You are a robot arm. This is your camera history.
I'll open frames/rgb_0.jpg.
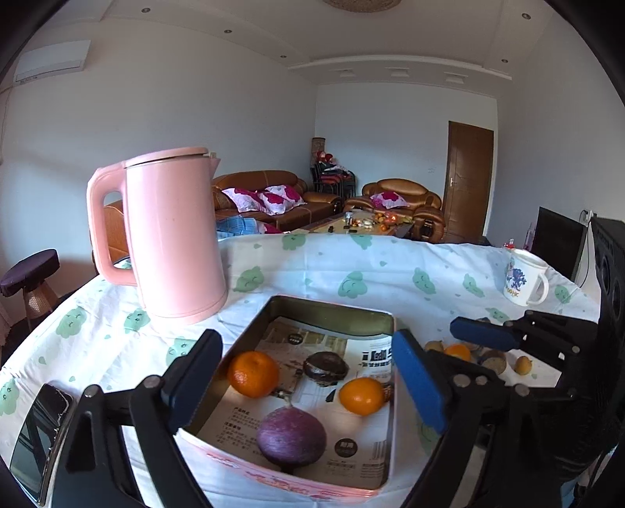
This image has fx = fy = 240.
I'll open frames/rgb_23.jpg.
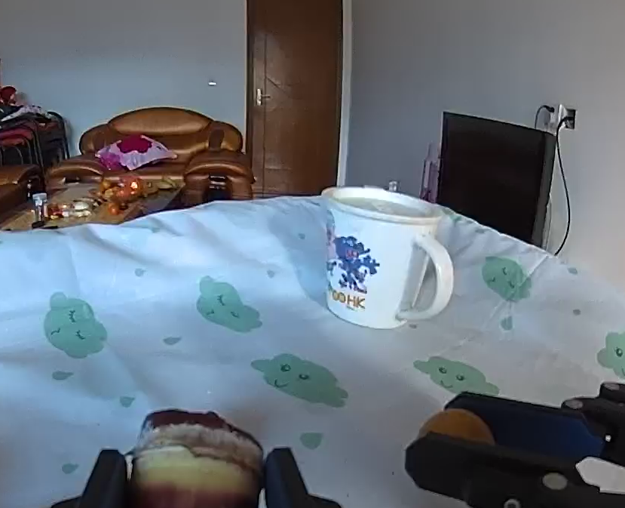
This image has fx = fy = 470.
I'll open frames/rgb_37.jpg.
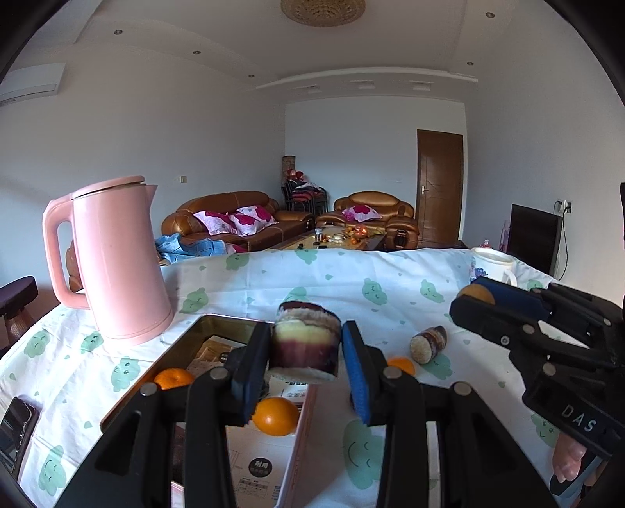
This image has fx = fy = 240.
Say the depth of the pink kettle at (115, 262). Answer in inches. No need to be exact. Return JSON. {"result_in": 9}
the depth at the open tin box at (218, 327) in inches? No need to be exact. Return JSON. {"result_in": 11}
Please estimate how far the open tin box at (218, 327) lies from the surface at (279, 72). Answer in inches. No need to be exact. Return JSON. {"result_in": 162}
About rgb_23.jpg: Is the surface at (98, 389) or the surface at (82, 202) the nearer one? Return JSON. {"result": "surface at (98, 389)"}
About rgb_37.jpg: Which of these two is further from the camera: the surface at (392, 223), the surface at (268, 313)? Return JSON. {"result": "surface at (392, 223)"}
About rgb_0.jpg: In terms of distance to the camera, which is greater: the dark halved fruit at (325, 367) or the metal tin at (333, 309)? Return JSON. {"result": "metal tin"}
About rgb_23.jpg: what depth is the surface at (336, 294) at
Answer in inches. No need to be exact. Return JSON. {"result_in": 15}
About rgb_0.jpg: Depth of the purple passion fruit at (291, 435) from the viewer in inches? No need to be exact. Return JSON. {"result_in": 5}
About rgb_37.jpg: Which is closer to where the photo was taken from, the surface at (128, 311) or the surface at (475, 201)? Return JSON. {"result": "surface at (128, 311)"}
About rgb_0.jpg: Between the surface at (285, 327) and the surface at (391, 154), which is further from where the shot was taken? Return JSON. {"result": "surface at (391, 154)"}
